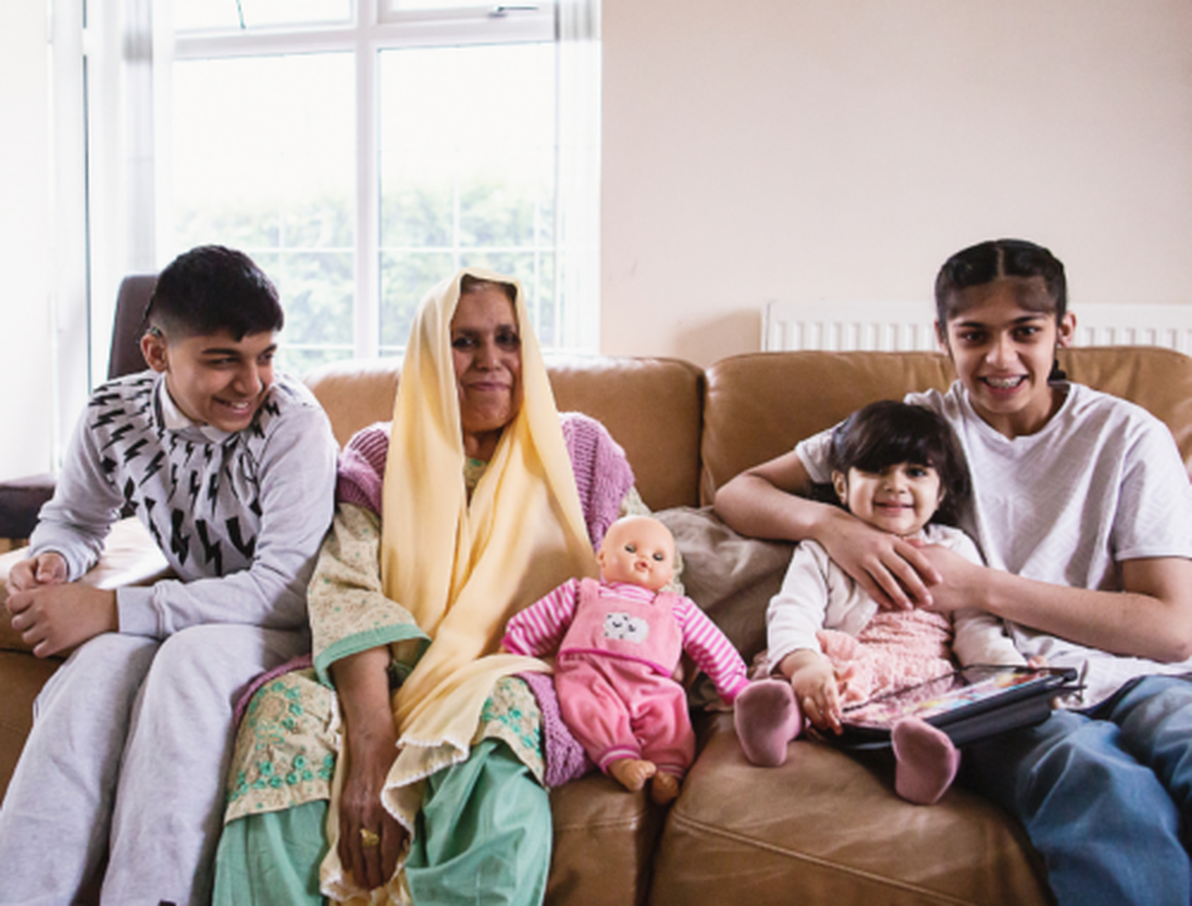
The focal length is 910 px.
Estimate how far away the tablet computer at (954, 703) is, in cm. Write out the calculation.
Edge pixels: (830, 741), (1077, 669)
Real span ≈ 30.9 cm
Span in the image = √((1077 − 830)² + (741 − 669)²) = 257 px
Depth = focal length × real span ÷ span in the image = 910 × 30.9 ÷ 257 = 109.4 cm
